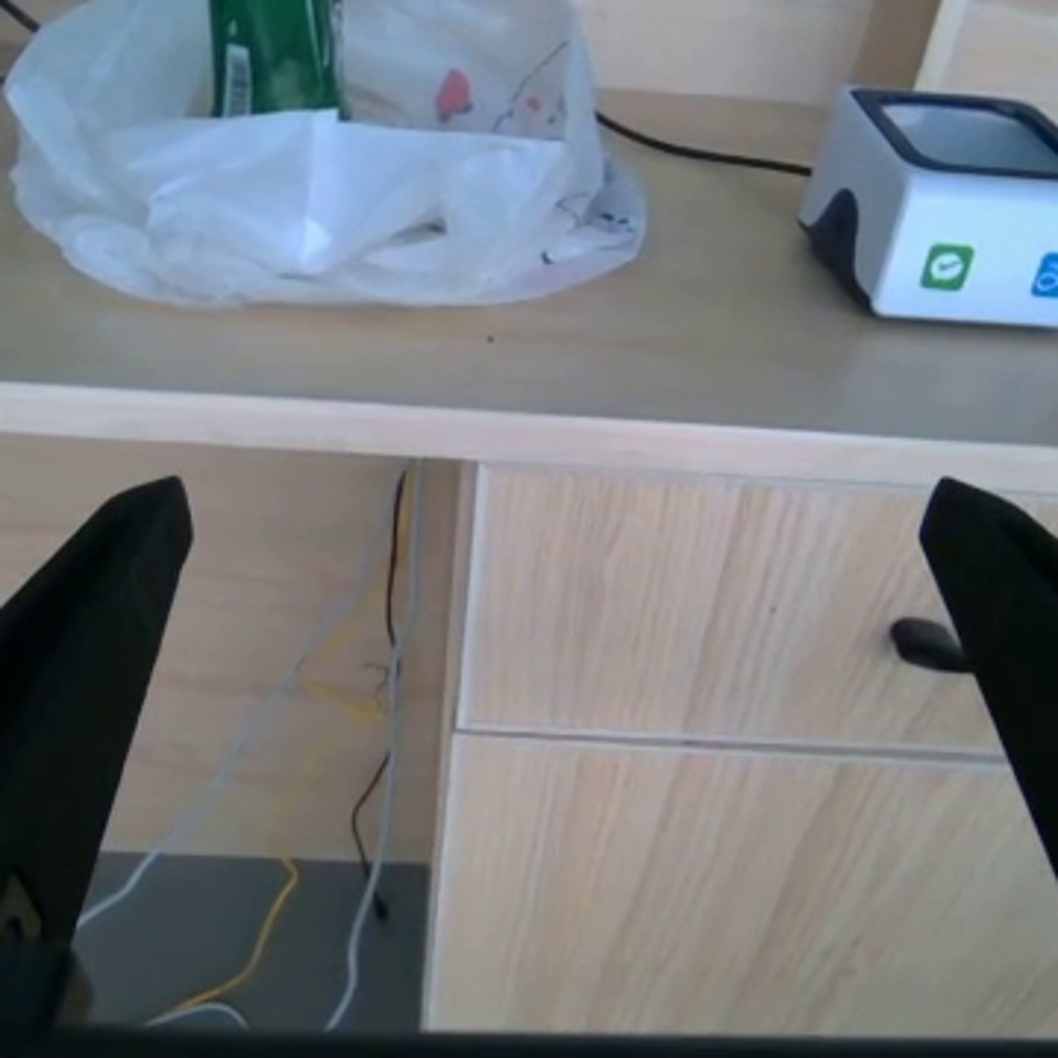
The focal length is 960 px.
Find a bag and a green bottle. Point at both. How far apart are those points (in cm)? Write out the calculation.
Bag: at (451, 201), depth ≈ 27.7 cm
Green bottle: at (289, 74), depth ≈ 42.7 cm
Difference across the image ≈ 13.8 cm
Depth difference = 42.7 − 27.7 = 15.0 cm
Straight-line distance = √(difference across the image² + depth difference²) = √(13.8² + 15.0²) = 20.4 cm
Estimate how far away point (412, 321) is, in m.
0.349
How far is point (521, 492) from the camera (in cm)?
31.4
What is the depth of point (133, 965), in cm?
107.8
